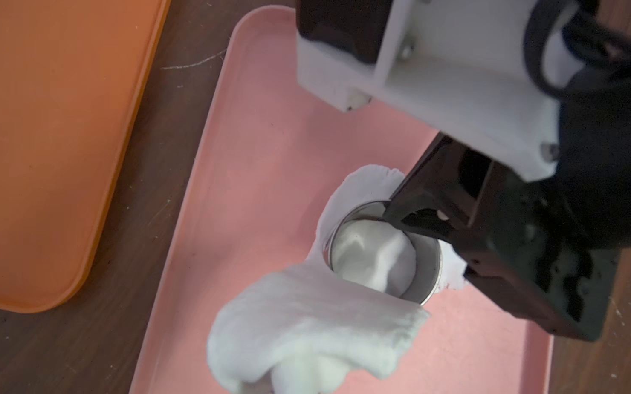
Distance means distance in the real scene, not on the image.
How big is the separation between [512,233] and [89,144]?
0.854 ft

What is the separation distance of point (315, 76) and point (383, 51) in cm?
2.7

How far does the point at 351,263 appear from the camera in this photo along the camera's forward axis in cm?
19.7

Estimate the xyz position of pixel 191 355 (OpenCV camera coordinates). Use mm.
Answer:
(-85, 102, 183)

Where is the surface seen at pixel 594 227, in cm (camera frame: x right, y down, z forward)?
(8.9, 1.0, 9.8)

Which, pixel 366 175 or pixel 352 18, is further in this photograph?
pixel 366 175

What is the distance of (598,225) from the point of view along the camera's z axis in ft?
0.317

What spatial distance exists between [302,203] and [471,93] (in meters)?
0.140

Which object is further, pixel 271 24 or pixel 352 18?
pixel 271 24

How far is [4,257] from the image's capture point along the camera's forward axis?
18.1 cm

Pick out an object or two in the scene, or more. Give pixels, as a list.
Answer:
- dough sheet (310, 317)

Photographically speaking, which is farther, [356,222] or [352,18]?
[356,222]

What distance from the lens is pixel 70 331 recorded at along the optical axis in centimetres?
17.9

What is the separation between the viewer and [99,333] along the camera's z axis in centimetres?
18.0

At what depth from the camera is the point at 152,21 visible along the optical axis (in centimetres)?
23.0

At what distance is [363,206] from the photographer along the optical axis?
19.7 cm

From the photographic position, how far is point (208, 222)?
204mm

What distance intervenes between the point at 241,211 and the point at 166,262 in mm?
62
